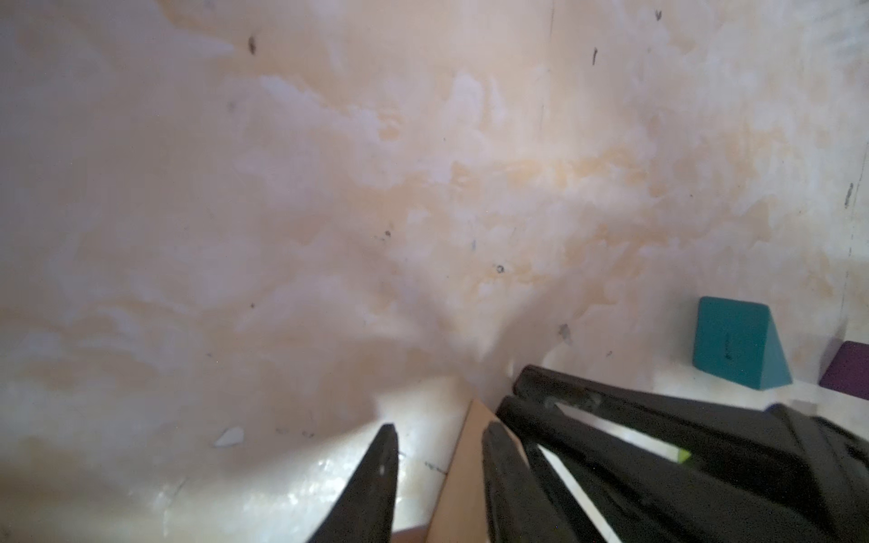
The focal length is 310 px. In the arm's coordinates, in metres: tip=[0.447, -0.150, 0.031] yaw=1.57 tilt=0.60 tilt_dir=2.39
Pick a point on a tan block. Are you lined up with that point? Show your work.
Tan block: pixel (463, 480)
Spot straight below the gripper: (419, 414)
Gap right in the picture ≈ 0.013 m
Gap up in the picture ≈ -0.021 m
Picture right, in the arm's axes = (cos(yaw), sin(yaw)) = (cos(1.57), sin(1.57)) = (0.001, 1.000)
Picture up, in the arm's axes = (-sin(yaw), cos(yaw)) = (-1.000, 0.001)
Move = gap right × picture right + gap up × picture up = 0.013 × (0.001, 1.000) + (-0.021) × (-1.000, 0.001) = (0.021, 0.013) m
Goal = tip + move = (0.447, -0.150) + (0.021, 0.013) = (0.468, -0.137) m
Length of the move = √(0.021² + 0.013²) = 0.025 m
Lined up (within 0.02 m)? 0.025 ≥ 0.02, so no
